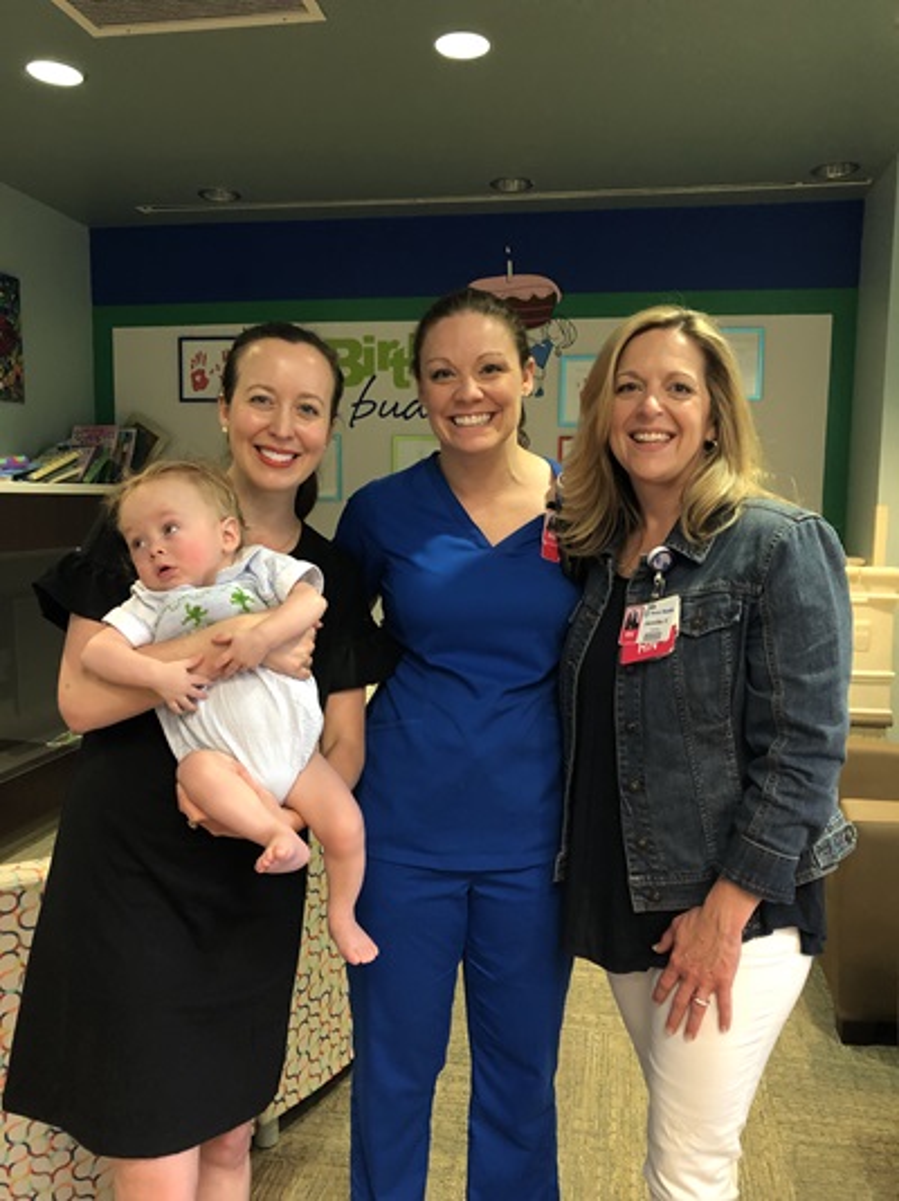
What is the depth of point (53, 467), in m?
4.625
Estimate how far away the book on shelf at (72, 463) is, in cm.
475.4
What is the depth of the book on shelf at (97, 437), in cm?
506.2
